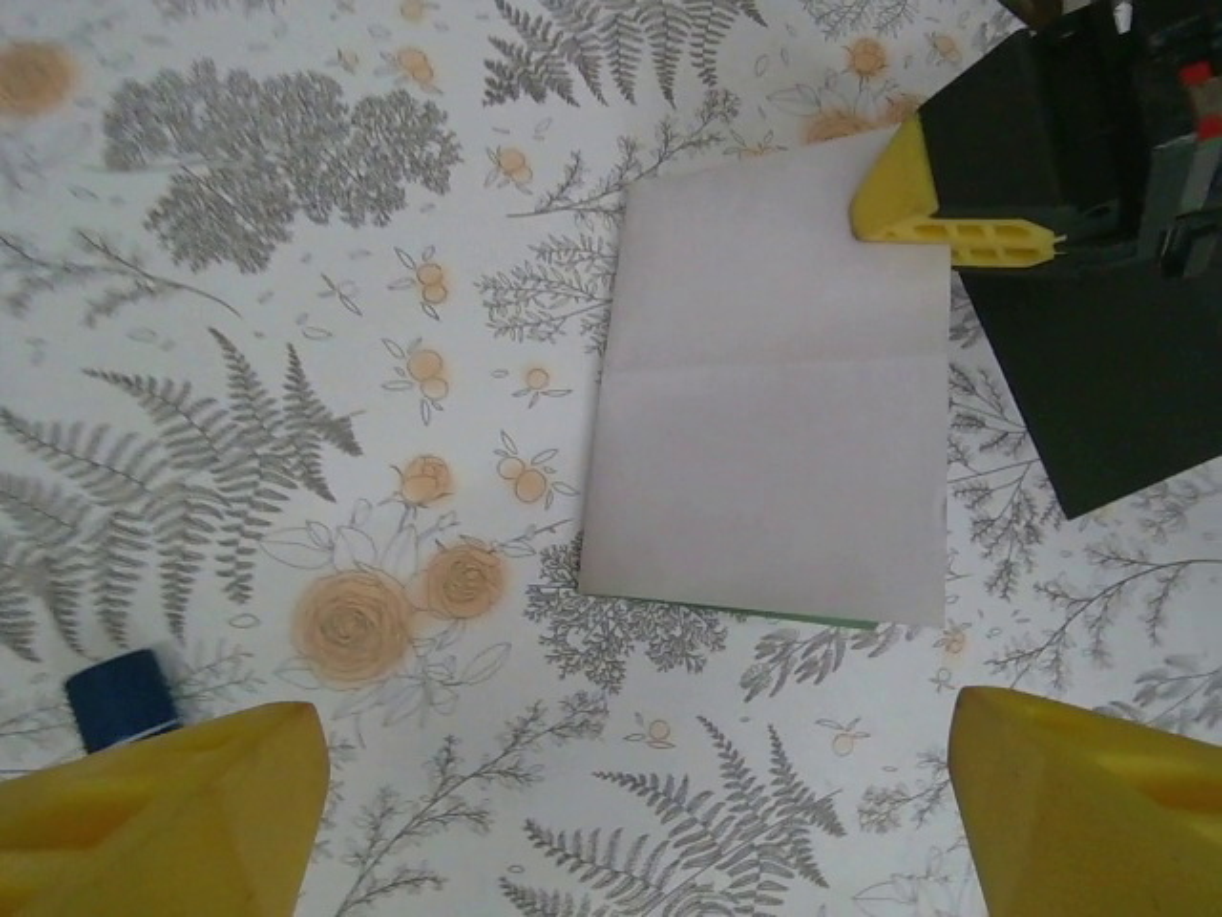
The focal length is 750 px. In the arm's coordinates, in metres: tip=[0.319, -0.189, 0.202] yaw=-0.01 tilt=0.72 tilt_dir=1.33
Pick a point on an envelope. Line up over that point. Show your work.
Envelope: at (770, 457)
Going straight down, the gripper lands at: (529, 678)
Error right in the image ≈ 0.075 m
Error up in the image ≈ 0.072 m
Image right, in the arm's axes = (cos(yaw), sin(yaw)) = (cos(-0.01), sin(-0.01)) = (1.000, -0.010)
Image up, in the arm's axes = (-sin(yaw), cos(yaw)) = (0.010, 1.000)
Move = error right × image right + error up × image up = 0.075 × (1.000, -0.010) + 0.072 × (0.010, 1.000) = (0.076, 0.071) m
Goal = tip + move = (0.319, -0.189) + (0.076, 0.071) = (0.395, -0.118) m
Distance to move = √(0.076² + 0.071²) = 0.104 m
Lined up before the move (within 0.02 m)? 0.104 ≥ 0.02, so no
